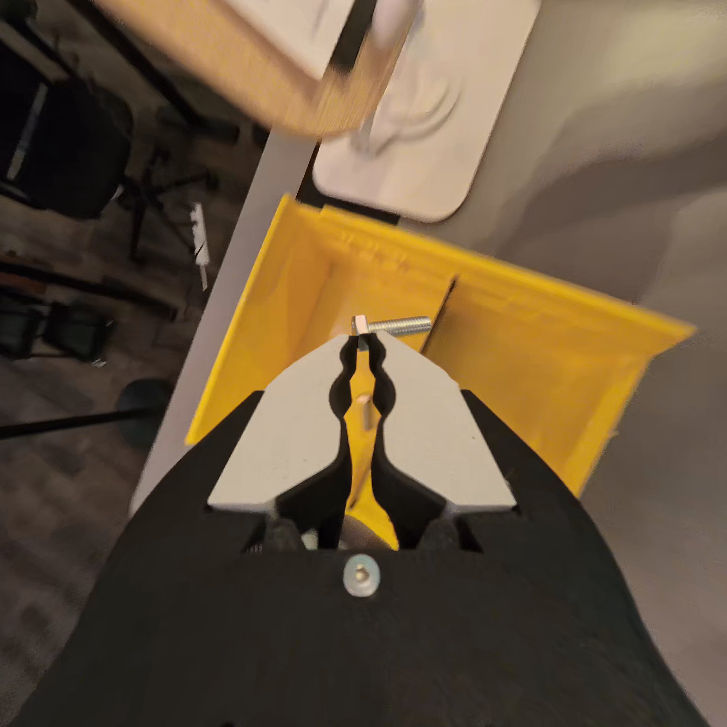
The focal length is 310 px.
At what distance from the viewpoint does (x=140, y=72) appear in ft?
4.56

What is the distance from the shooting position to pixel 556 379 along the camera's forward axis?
0.28 m

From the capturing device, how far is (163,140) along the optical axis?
1.77m

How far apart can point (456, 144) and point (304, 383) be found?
0.32 metres

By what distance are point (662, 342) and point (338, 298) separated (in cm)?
26.1

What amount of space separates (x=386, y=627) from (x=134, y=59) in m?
2.12

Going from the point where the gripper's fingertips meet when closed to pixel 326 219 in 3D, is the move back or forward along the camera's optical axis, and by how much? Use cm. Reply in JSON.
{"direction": "forward", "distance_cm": 8.9}

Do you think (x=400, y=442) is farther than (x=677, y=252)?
No

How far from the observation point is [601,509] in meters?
0.27

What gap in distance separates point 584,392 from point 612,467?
7.9cm

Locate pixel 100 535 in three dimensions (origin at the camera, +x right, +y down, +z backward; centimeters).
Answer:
(-155.1, 101.2, -179.8)

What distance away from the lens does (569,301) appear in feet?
0.65

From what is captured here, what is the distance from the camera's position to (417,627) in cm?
4.3

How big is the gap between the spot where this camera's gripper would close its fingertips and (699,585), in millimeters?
356

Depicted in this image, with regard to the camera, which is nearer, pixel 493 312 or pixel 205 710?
pixel 205 710

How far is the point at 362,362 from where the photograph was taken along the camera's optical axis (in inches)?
12.63

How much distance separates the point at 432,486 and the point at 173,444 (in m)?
0.41

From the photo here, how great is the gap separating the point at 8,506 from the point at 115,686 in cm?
311.0

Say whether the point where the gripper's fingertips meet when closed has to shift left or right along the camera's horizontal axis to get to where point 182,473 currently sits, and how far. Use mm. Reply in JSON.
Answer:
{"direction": "left", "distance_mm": 41}

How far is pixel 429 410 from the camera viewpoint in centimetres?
8.6

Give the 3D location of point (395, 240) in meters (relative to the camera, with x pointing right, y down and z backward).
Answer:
(0.023, -0.088, -0.219)

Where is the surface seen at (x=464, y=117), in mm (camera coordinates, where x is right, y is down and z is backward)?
(99, -240, -298)

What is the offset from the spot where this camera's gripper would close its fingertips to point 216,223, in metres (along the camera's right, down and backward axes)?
(-0.802, -0.756, -1.524)

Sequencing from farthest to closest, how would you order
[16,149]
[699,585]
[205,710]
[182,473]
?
[16,149], [699,585], [182,473], [205,710]

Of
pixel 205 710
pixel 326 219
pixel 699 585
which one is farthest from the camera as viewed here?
pixel 699 585

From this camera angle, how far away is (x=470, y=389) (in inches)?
11.53

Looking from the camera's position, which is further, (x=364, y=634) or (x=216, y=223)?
(x=216, y=223)
